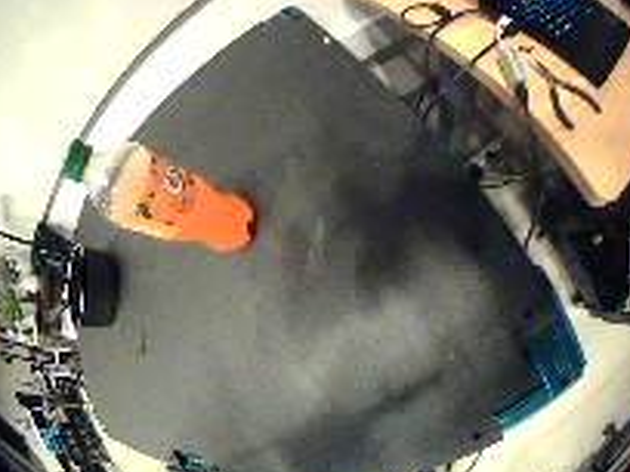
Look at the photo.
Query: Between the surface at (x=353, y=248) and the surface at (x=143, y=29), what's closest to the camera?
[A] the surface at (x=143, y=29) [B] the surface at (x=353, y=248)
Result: [B] the surface at (x=353, y=248)
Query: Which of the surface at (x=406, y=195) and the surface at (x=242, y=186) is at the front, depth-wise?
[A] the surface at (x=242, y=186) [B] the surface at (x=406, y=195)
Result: [B] the surface at (x=406, y=195)
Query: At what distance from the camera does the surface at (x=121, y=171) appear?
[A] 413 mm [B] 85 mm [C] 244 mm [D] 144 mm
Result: [D] 144 mm
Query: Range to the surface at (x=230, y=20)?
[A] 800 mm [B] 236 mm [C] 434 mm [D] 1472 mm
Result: [C] 434 mm
